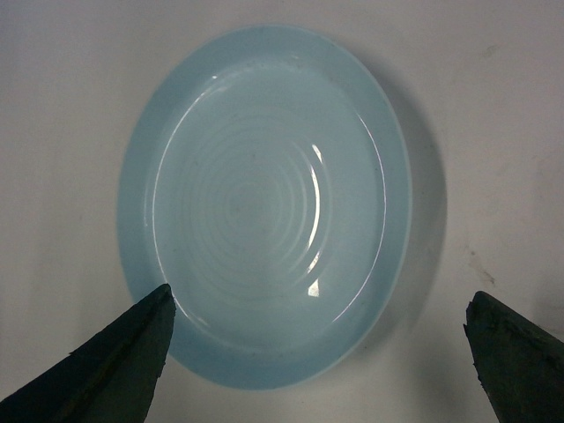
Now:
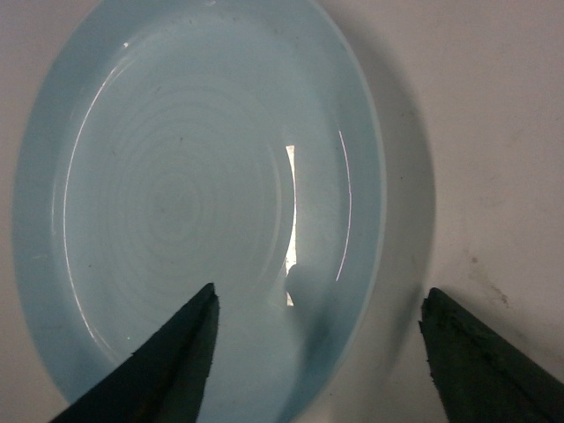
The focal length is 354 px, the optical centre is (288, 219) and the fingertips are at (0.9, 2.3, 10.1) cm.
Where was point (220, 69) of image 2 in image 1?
[286, 103]
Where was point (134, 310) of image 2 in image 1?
[211, 284]
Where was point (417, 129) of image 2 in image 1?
[435, 159]
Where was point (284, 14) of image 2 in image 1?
[337, 69]
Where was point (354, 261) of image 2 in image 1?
[387, 252]
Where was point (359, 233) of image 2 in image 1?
[391, 231]
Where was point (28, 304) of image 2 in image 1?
[129, 277]
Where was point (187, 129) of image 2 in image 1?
[258, 148]
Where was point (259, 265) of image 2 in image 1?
[313, 254]
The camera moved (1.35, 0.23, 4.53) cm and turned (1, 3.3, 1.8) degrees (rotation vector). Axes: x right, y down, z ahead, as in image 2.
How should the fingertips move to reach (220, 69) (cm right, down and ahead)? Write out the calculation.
Same point in image 1: (286, 103)
Lens distortion: small
With the camera's turn undone = (286, 103) rotated by (-1, -3.3, -1.8) degrees = (262, 110)
Shift in x = 262 - 220 = 42 px
Pixels from centre = 262 - 288 = -26 px
Depth = (focal length · move right - pixels from centre · move ahead) / shift = (354 · 1.35 - (-26) · 4.53) / 42 = (477.9 - (-117.78)) / 42 = 595.68 / 42 = 14.2 cm
Right of the camera = (x - centre x) · depth / focal length = (220 - 288) · 14.2 / 354 = -2.7 cm
Down from the camera = (y - centre y) · depth / focal length = (69 - 219) · 14.2 / 354 = -6.0 cm
Offset = (right, down, depth) - fingertips = (-2.7, -6.0, 14.2) - (0.9, 2.3, 10.1) = (-3.6, -8.3, 4.1) cm
If I closed now, would that point be between the fingertips? no
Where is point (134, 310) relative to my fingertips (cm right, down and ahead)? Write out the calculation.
Same point in image 1: (211, 284)
Lens distortion: small
With the camera's turn undone = (211, 284) rotated by (-1, -3.3, -1.8) degrees = (191, 294)
Shift in x = 191 - 134 = 57 px
Pixels from centre = 191 - 288 = -97 px
Depth = (focal length · move right - pixels from centre · move ahead) / shift = (354 · 1.35 - (-97) · 4.53) / 57 = (477.9 - (-439.41)) / 57 = 917.31 / 57 = 16.1 cm
Right of the camera = (x - centre x) · depth / focal length = (134 - 288) · 16.1 / 354 = -7.0 cm
Down from the camera = (y - centre y) · depth / focal length = (310 - 219) · 16.1 / 354 = 4.1 cm
Offset = (right, down, depth) - fingertips = (-7.0, 4.1, 16.1) - (0.9, 2.3, 10.1) = (-7.9, 1.8, 6.0) cm
If I closed now, would that point be between the fingertips? no
